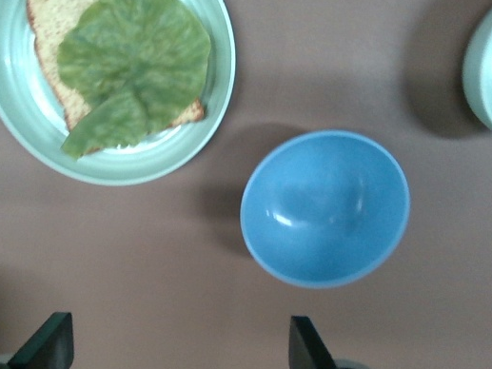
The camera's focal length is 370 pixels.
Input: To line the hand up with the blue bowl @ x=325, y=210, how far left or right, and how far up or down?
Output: 12.3 cm to the right, then 3.3 cm up
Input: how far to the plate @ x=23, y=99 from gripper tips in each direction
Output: 14.1 cm to the left, then 13.0 cm up, then 15.2 cm forward
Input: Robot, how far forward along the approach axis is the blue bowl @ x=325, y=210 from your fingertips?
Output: 18.4 cm
